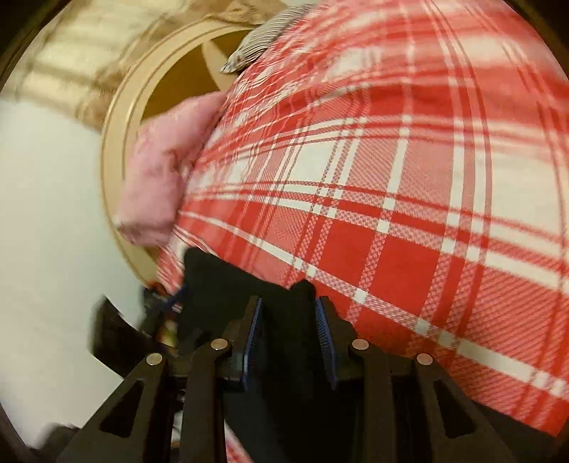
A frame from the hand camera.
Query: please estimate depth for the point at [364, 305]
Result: Estimated at 10.8 cm.
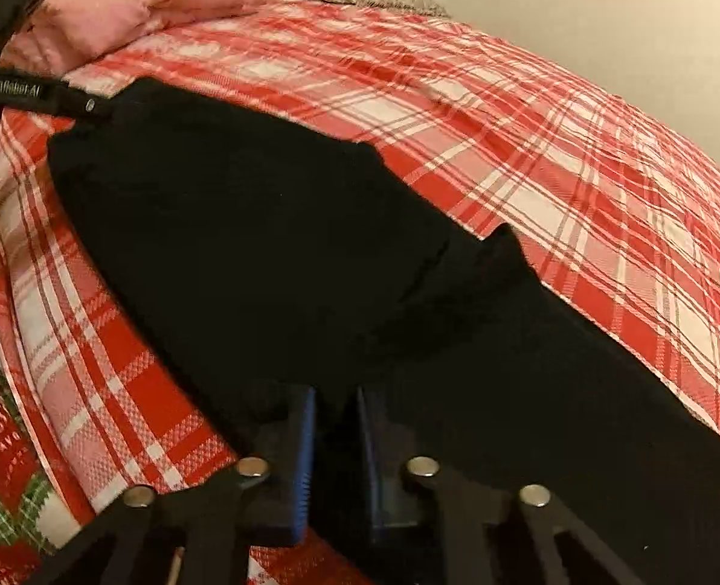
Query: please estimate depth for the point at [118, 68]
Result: Estimated at 36.8 cm.
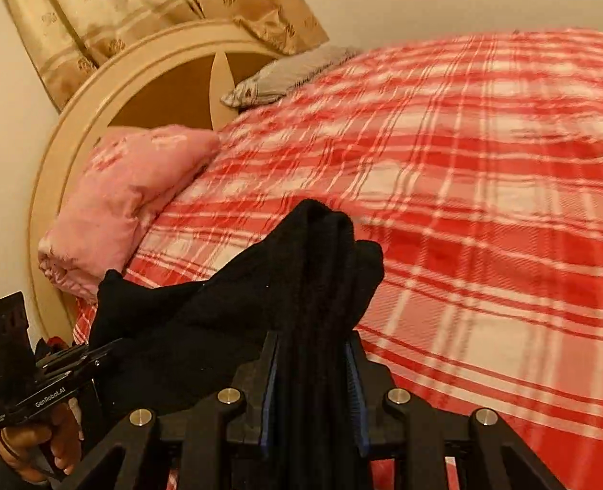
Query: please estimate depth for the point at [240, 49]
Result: Estimated at 115.3 cm.
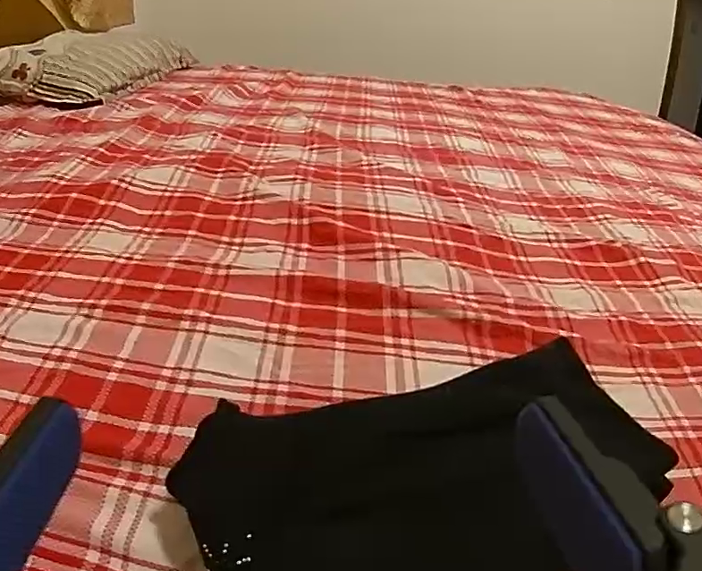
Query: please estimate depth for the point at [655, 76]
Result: Estimated at 225.7 cm.
